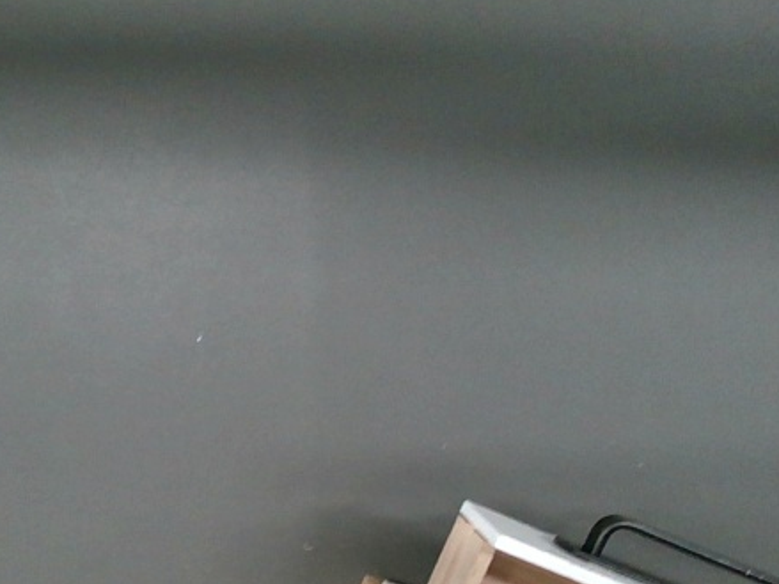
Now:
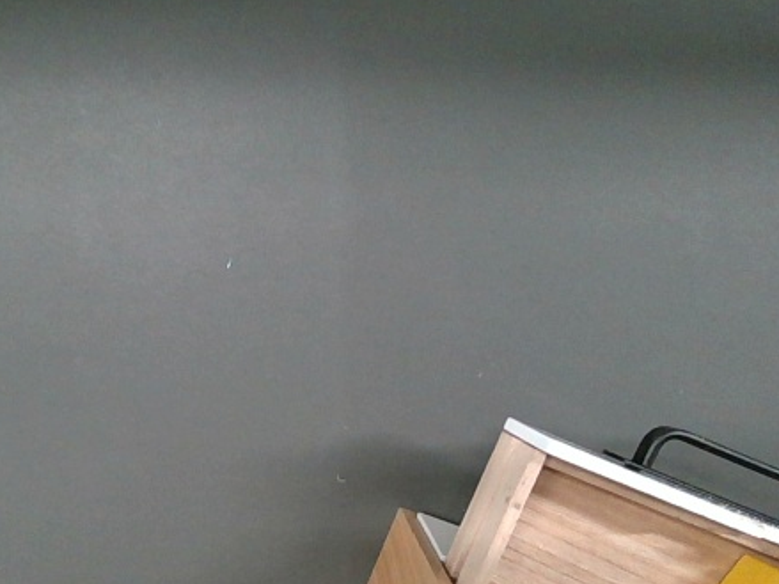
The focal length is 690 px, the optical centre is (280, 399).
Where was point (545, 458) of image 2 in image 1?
[494, 552]
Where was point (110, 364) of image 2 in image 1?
[83, 433]
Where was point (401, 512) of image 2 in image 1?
[367, 580]
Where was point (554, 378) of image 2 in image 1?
[517, 451]
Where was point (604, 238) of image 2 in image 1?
[564, 317]
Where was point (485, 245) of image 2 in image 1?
[449, 322]
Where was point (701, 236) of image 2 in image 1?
[659, 316]
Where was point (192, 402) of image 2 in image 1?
[163, 470]
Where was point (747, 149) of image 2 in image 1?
[702, 234]
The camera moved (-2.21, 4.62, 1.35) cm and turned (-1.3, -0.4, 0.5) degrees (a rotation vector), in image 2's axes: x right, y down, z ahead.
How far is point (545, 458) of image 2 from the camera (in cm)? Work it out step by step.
Match in image 1: (494, 552)
Lens distortion: small
Corrected for the turn = (494, 552) rotated by (1.3, 0.4, -0.5) degrees = (500, 534)
Disparity in y = 534 - 458 = 76 px
Pixels from centre = 534 - 399 = 135 px
Depth = (focal length * move down - pixels from centre * move ahead) / disparity = (690 * 4.62 - 135 * 1.35) / 76 = (3187.8 - 182.25) / 76 = 3005.55 / 76 = 39.5 cm
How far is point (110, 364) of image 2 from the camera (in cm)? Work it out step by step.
Match in image 1: (83, 433)
Lens distortion: small
Corrected for the turn = (83, 433) rotated by (1.3, 0.4, -0.5) degrees = (89, 419)
Disparity in y = 419 - 364 = 55 px
Pixels from centre = 419 - 399 = 20 px
Depth = (focal length * move down - pixels from centre * move ahead) / disparity = (690 * 4.62 - 20 * 1.35) / 55 = (3187.8 - 27) / 55 = 3160.8 / 55 = 57.5 cm
